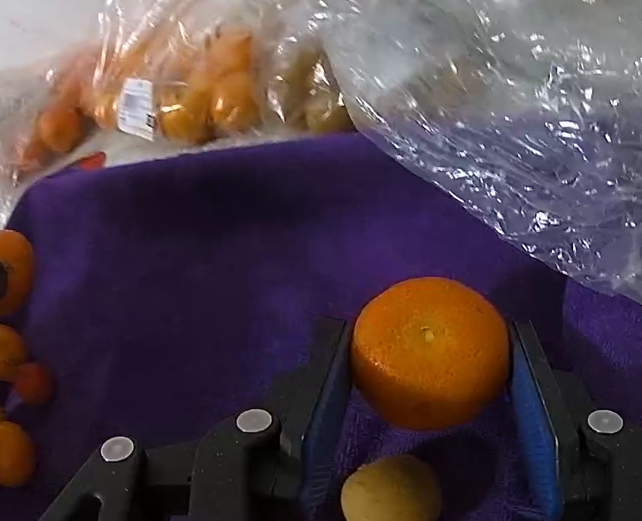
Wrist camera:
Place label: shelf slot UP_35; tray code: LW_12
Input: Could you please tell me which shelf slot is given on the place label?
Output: The shelf slot is UP_35.
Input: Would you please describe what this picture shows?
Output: A gripper with black and blue jaws is around an orange citrus fruit above a purple cloth, with a pale yellowish item below it, more orange fruits at the left, and clear plastic bags behind.
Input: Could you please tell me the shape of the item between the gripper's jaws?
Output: It is round and slightly flattened.
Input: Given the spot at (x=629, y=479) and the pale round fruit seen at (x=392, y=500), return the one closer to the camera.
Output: the spot at (x=629, y=479)
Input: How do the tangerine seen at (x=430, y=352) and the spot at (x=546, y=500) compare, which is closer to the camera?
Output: the spot at (x=546, y=500)
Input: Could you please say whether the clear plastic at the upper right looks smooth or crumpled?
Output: The clear plastic looks crumpled.
